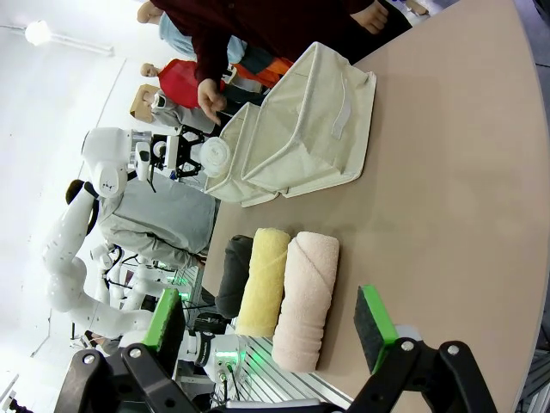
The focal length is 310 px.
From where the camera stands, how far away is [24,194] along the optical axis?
139.61 inches

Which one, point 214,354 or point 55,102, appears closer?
point 214,354

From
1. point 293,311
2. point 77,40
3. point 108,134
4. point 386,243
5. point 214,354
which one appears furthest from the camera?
point 77,40

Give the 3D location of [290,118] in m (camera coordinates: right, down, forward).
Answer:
(0.037, -0.233, 0.743)

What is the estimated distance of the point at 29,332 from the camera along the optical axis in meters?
3.330

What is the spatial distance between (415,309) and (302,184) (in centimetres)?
35.0

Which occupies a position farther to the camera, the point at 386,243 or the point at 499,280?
the point at 386,243

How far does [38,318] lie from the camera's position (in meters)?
3.451

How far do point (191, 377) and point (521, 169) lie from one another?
8.544ft

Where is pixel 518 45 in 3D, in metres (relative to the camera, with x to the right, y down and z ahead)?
(0.295, -0.204, 0.252)

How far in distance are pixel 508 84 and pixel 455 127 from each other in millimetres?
92

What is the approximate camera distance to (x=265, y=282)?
0.584 m

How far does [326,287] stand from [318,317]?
0.048m

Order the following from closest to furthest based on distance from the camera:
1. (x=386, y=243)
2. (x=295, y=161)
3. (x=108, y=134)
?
(x=386, y=243) → (x=295, y=161) → (x=108, y=134)

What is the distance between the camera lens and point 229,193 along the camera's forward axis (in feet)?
2.764

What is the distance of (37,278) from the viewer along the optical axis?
3.530 metres

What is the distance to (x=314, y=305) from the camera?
0.447 metres

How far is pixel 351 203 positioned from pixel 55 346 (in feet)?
15.940

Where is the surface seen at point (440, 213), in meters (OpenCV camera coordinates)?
(0.195, 0.001, 0.335)

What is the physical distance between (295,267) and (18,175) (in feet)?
16.302

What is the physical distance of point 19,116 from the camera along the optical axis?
3511mm

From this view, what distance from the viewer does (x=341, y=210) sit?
0.519m

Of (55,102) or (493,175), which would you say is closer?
(493,175)
